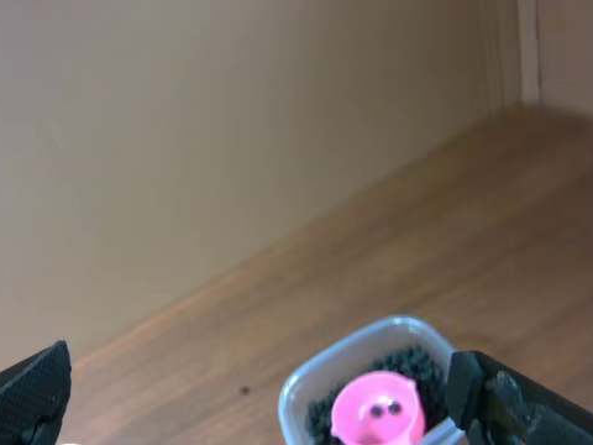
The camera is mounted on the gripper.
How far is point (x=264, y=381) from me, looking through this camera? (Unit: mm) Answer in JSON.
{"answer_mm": 473}
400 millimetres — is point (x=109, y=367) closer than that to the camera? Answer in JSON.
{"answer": false}
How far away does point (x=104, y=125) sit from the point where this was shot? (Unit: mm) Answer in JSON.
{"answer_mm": 489}
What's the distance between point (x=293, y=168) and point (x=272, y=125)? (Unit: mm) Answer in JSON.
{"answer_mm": 78}
